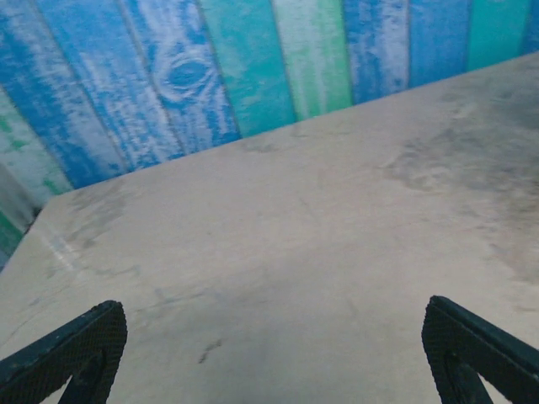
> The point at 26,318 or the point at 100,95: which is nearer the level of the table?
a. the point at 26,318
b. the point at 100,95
a
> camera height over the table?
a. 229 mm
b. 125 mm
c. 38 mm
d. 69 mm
a
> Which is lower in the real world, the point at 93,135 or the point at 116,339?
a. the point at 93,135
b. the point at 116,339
a
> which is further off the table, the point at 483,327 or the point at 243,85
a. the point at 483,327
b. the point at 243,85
a
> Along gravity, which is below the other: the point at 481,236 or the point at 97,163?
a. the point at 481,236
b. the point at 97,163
a
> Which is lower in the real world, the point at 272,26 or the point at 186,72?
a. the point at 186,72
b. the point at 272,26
a
